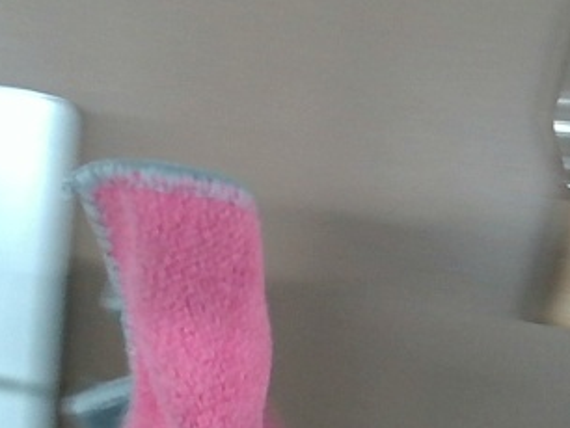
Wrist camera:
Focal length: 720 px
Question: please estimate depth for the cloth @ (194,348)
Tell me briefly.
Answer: The cloth @ (194,348) is at a depth of 14.9 centimetres.

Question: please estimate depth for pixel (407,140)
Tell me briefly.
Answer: Pixel (407,140) is at a depth of 33.7 centimetres.

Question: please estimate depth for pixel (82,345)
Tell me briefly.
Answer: Pixel (82,345) is at a depth of 32.2 centimetres.

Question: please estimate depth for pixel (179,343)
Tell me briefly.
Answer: Pixel (179,343) is at a depth of 14.9 centimetres.

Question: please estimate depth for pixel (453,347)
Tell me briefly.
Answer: Pixel (453,347) is at a depth of 34.7 centimetres.

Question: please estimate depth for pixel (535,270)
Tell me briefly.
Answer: Pixel (535,270) is at a depth of 35.0 centimetres.

